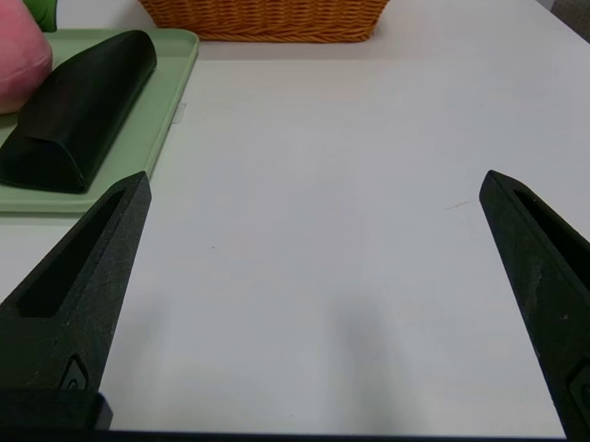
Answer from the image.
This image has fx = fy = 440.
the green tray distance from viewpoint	29.6 cm
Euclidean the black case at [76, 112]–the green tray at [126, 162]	4.4 cm
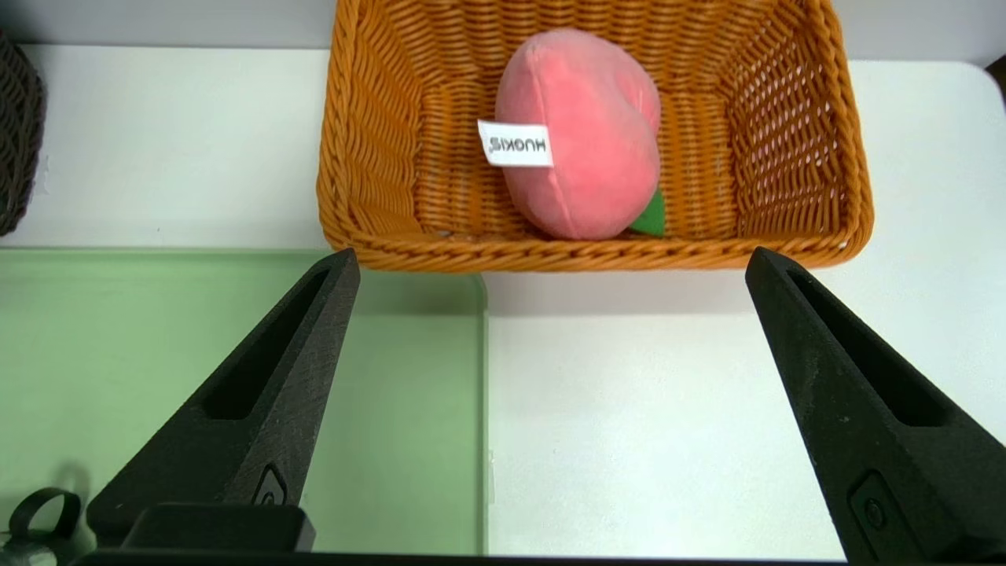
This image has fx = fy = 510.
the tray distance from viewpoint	33.0 cm
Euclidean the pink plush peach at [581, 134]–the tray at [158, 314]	29.1 cm
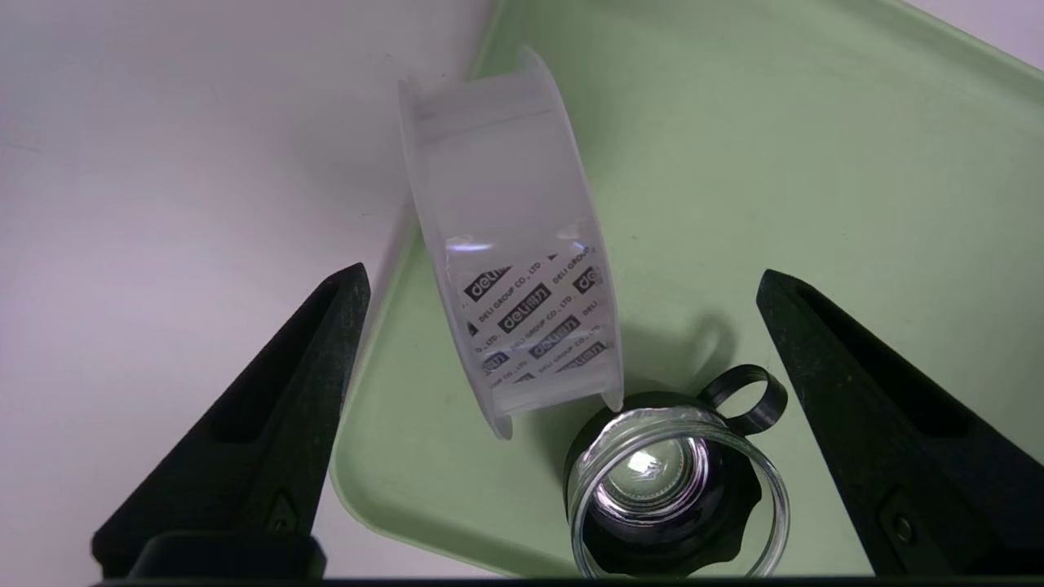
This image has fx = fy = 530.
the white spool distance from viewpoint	11.1 cm
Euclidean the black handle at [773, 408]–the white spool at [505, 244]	13.0 cm
